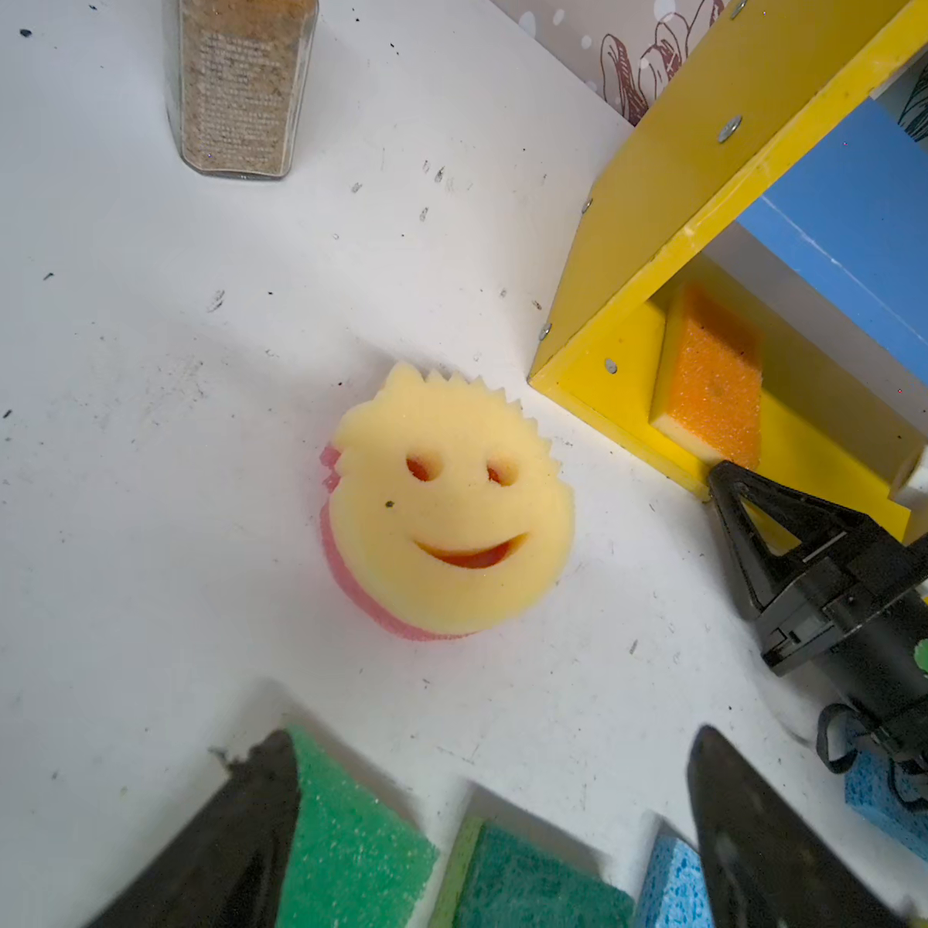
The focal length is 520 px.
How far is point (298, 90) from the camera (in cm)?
23.1
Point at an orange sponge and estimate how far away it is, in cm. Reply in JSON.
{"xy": [707, 391], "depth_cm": 31.9}
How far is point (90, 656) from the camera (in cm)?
16.7
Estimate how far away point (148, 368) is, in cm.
20.7
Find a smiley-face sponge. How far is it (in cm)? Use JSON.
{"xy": [449, 513], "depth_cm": 20.4}
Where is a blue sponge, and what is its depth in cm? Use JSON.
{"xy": [676, 864], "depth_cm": 21.9}
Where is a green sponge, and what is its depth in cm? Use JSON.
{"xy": [506, 887], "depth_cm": 18.1}
